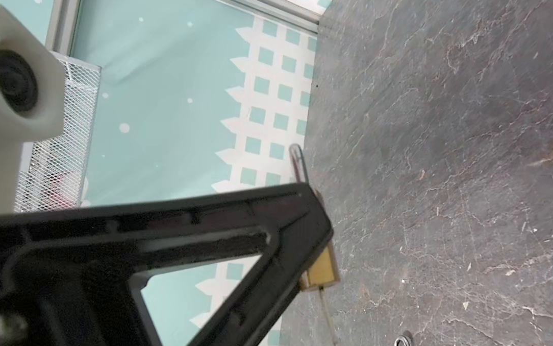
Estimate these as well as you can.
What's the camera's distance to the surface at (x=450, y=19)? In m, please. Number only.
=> 0.285
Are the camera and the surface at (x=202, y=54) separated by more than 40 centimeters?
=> yes
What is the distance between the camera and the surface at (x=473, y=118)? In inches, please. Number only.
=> 9.2
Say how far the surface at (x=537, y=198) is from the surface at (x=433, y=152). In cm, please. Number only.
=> 10.8
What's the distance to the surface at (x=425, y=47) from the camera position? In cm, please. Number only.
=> 31.3
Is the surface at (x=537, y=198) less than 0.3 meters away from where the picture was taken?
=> yes
